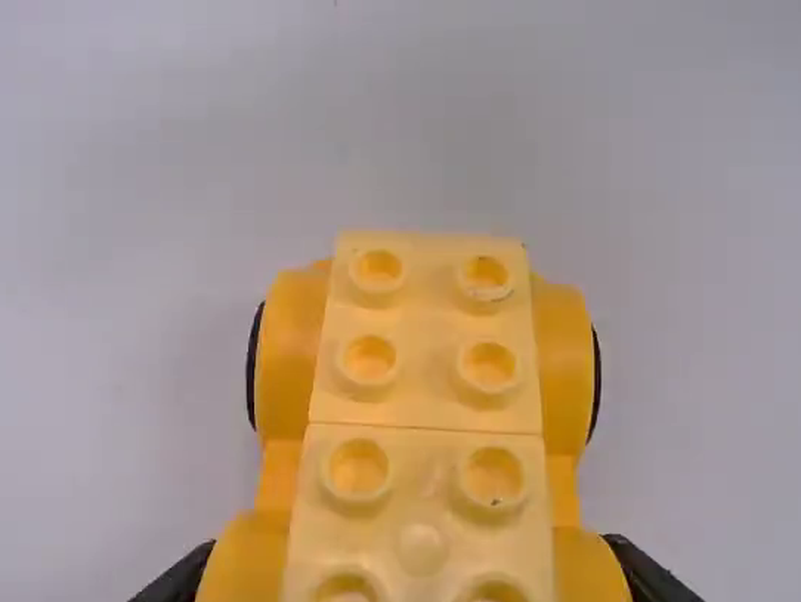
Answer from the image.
> How far should the jaws open to grab the yellow brick near (427, 339)?
2.9 centimetres
> i need the depth for the yellow brick near (427, 339)
8.0 centimetres
